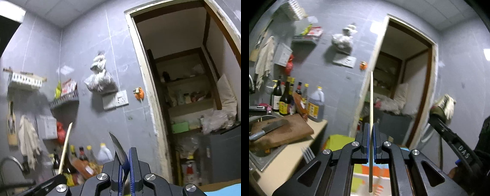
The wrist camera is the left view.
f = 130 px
please estimate depth for the point at (180, 182)
(Unit: metres) Roughly is fine. Leave out the unit. -> 1.3
depth from camera for the open doorway at (189, 102)
(Unit: metres) Roughly is fine. Leave out the unit. -> 1.8
How far does the point at (47, 171) lie from the point of view of this shot in metres? Roughly is fine. Leave out the unit. -> 0.7
Please determine how far apart the point at (57, 23) and the point at (30, 105) are. (Unit: metres) Roughly is fine. Leave out the unit. -> 1.0
How far is the point at (57, 23) from me, looking through this camera in metres? Roughly is fine. Leave out the unit. -> 1.2
